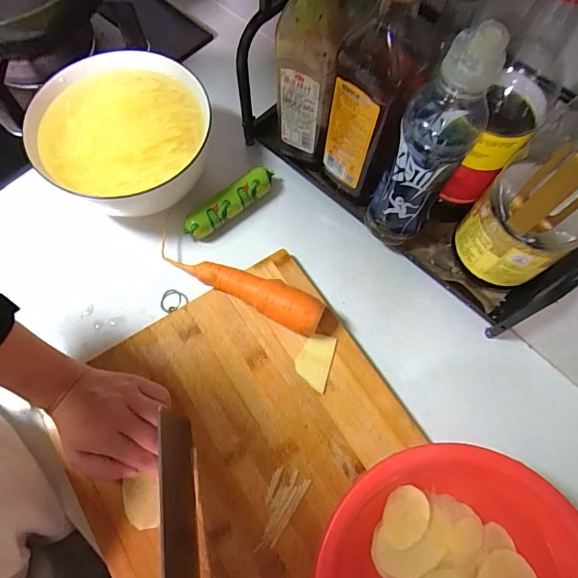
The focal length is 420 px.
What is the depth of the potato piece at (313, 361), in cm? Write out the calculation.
Endpoints: (333, 337), (318, 392)
Actual size ≈ 6.1 cm
Apparent size = √((333 − 318)² + (392 − 337)²) = 57 px
Depth = focal length × actual size ÷ apparent size = 420 × 6.1 ÷ 57 = 44.9 cm
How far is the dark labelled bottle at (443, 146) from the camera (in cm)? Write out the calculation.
Endpoints: (503, 25), (372, 233)
Actual size ≈ 22.7 cm
Apparent size = √((503 − 372)² + (233 − 25)²) = 246 px
Depth = focal length × actual size ÷ apparent size = 420 × 22.7 ÷ 246 = 38.8 cm
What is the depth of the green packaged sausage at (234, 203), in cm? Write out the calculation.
Endpoints: (186, 233), (273, 172)
Actual size ≈ 13.1 cm
Apparent size = √((273 − 186)² + (233 − 172)²) = 106 px
Depth = focal length × actual size ÷ apparent size = 420 × 13.1 ÷ 106 = 51.9 cm
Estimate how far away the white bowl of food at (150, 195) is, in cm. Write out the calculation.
Endpoints: (22, 132), (210, 132)
Actual size ≈ 22.3 cm
Apparent size = 210 − 22 = 188 px
Depth = focal length × actual size ÷ apparent size = 420 × 22.3 ÷ 188 = 49.8 cm
